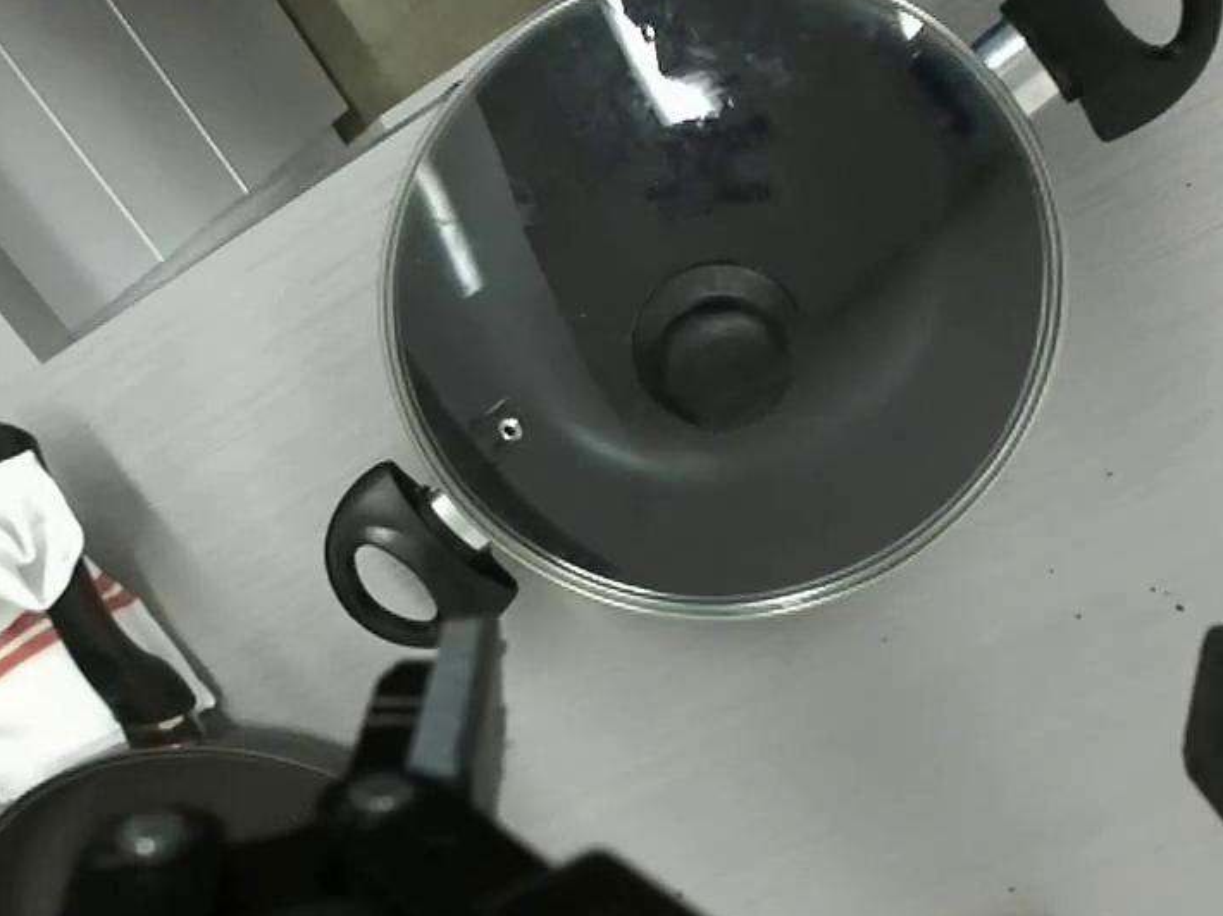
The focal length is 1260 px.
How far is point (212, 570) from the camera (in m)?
0.649
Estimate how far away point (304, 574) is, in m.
0.648
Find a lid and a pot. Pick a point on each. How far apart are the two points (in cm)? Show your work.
Lid: at (569, 267), depth ≈ 47.1 cm
Pot: at (1111, 31), depth ≈ 40.7 cm
Offset across the image ≈ 18.7 cm
Depth offset = 47.1 - 40.7 = 6.4 cm
Total distance = √(offset across the image² + depth offset²) = √(18.7² + 6.4²) = 19.8 cm
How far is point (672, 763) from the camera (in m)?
0.686
